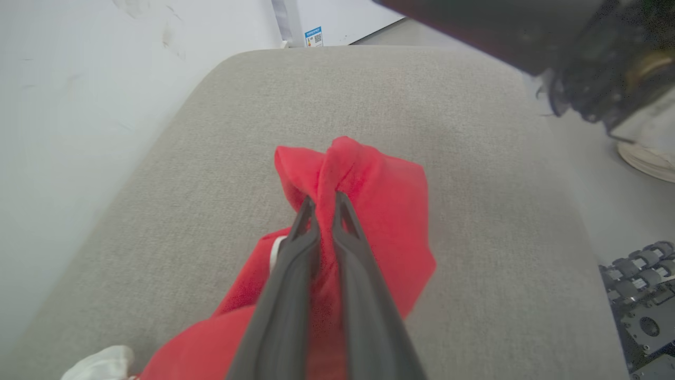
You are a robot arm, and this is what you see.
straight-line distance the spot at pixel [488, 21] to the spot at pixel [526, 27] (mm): 10
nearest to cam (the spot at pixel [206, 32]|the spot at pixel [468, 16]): spot at pixel [468, 16]
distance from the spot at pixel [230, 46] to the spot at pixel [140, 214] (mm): 597
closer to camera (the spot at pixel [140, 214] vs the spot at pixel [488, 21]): spot at pixel [488, 21]
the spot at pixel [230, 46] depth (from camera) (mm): 703
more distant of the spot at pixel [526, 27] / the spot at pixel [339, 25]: spot at pixel [339, 25]
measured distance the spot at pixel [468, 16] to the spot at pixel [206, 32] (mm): 721
